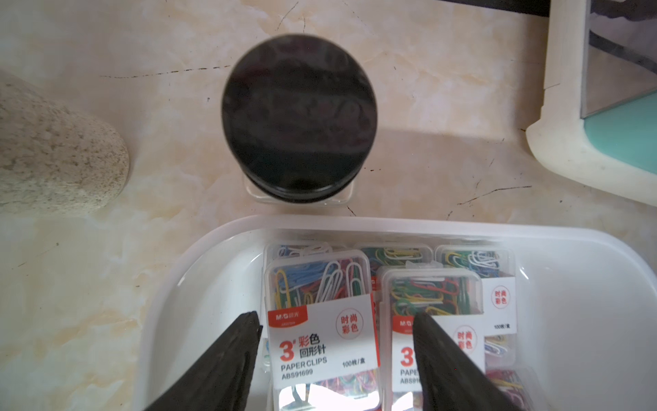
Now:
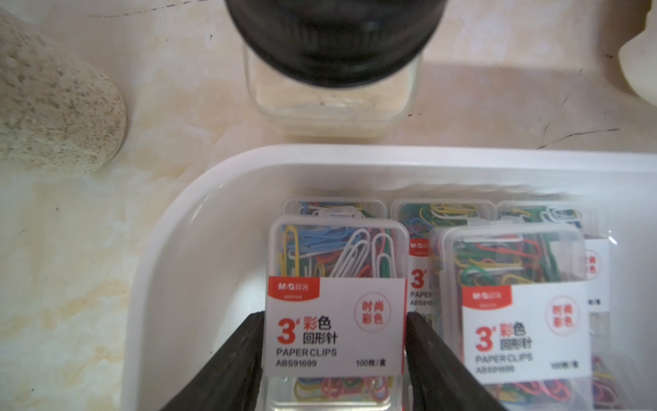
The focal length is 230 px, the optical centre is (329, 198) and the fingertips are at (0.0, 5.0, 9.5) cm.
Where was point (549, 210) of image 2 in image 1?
[474, 253]
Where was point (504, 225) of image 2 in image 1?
[430, 269]
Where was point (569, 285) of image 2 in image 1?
[470, 317]
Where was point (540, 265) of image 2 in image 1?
[458, 300]
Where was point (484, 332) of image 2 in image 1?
[407, 351]
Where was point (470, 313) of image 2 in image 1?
[398, 337]
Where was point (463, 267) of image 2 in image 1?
[397, 300]
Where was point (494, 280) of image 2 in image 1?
[419, 311]
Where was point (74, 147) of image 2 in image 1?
[84, 195]
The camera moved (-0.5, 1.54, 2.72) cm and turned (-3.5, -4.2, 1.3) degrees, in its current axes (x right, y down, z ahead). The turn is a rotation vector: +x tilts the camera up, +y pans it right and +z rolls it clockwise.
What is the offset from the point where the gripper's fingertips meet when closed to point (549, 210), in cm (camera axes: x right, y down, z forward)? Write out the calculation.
Match in image 1: (474, 253)
Lens distortion: small
With the camera's turn undone = (474, 253) rotated by (3.5, 4.2, -1.3) degrees = (498, 237)
Disparity in x = 498 - 549 = -51 px
Pixels from centre = 498 - 329 = 169 px
Depth = (focal length * move right - pixels from centre * move ahead) / disparity = (230 * (-0.5) - 169 * 2.72) / (-51) = (-115 - 459.68) / (-51) = -574.68 / (-51) = 11.3 cm
Right of the camera = (x - centre x) * depth / focal length = (549 - 329) * 11.3 / 230 = 10.8 cm
Down from the camera = (y - centre y) * depth / focal length = (210 - 198) * 11.3 / 230 = 0.6 cm
Offset = (right, down, depth) - fingertips = (10.8, 0.6, 11.3) - (0.0, 5.0, 9.5) = (10.8, -4.4, 1.8) cm
Would the fingertips close on that exact spot? no
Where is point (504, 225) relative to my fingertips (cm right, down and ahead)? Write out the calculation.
Match in image 1: (430, 269)
Lens distortion: small
With the camera's turn undone = (430, 269) rotated by (3.5, 4.2, -1.3) degrees = (450, 254)
Disparity in x = 450 - 504 = -54 px
Pixels from centre = 450 - 329 = 121 px
Depth = (focal length * move right - pixels from centre * move ahead) / disparity = (230 * (-0.5) - 121 * 2.72) / (-54) = (-115 - 329.12) / (-54) = -444.12 / (-54) = 8.2 cm
Right of the camera = (x - centre x) * depth / focal length = (504 - 329) * 8.2 / 230 = 6.2 cm
Down from the camera = (y - centre y) * depth / focal length = (225 - 198) * 8.2 / 230 = 1.0 cm
Offset = (right, down, depth) - fingertips = (6.2, 1.0, 8.2) - (0.0, 5.0, 9.5) = (6.2, -4.0, -1.3) cm
Would the fingertips close on that exact spot? no
